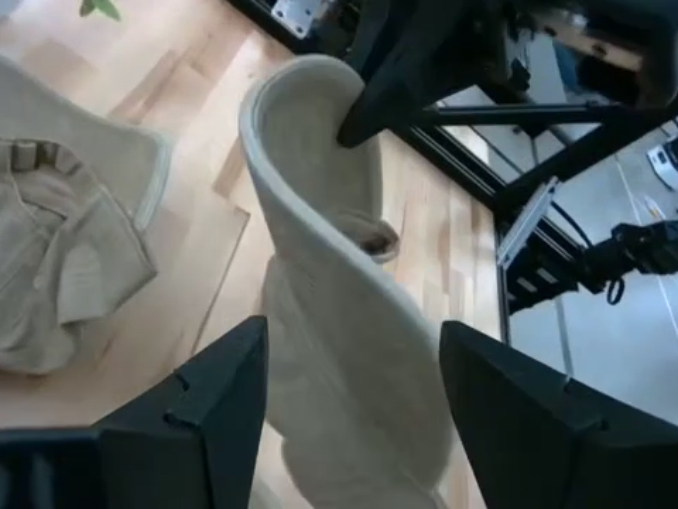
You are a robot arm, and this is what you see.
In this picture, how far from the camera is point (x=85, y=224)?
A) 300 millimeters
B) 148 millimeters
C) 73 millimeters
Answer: A
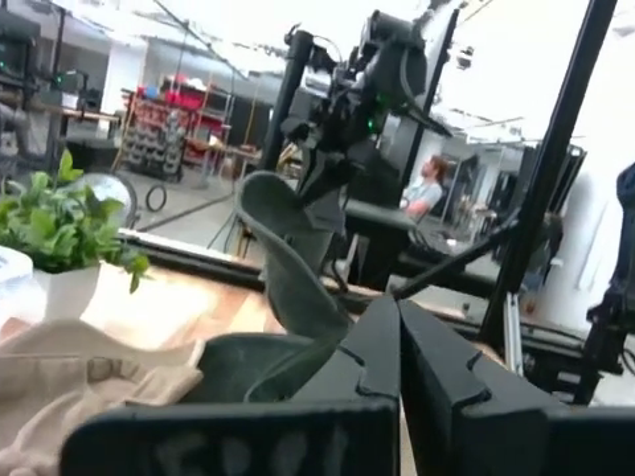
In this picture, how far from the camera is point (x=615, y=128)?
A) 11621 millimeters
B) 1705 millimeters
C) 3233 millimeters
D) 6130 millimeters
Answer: C
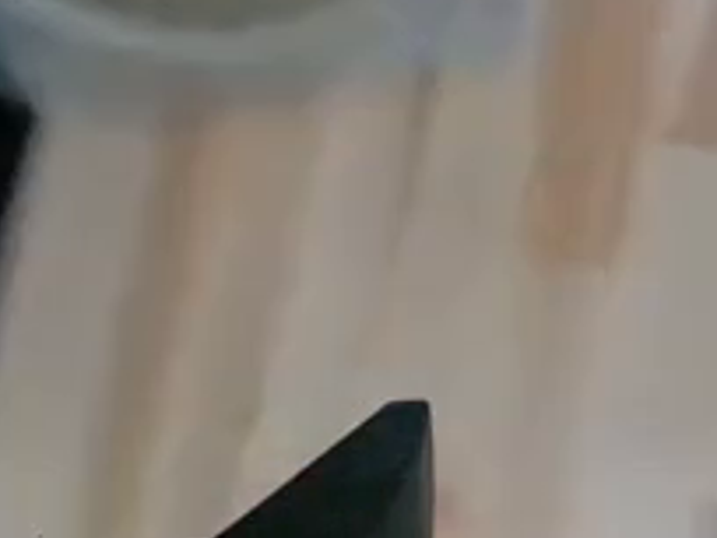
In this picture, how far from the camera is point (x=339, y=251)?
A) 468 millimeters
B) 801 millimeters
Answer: A
